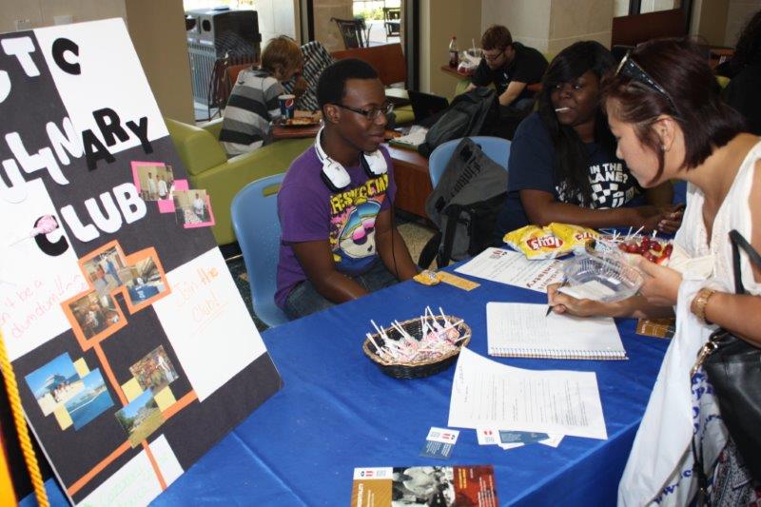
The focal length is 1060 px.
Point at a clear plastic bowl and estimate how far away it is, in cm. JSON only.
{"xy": [601, 277], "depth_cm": 218.3}
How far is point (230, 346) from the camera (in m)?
1.881
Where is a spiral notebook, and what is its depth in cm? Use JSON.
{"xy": [549, 334], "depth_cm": 210.8}
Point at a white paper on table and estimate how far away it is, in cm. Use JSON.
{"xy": [525, 399], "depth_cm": 191.0}
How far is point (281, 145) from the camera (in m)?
4.051
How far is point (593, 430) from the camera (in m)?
1.838
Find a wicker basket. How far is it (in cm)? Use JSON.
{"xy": [420, 365], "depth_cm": 196.7}
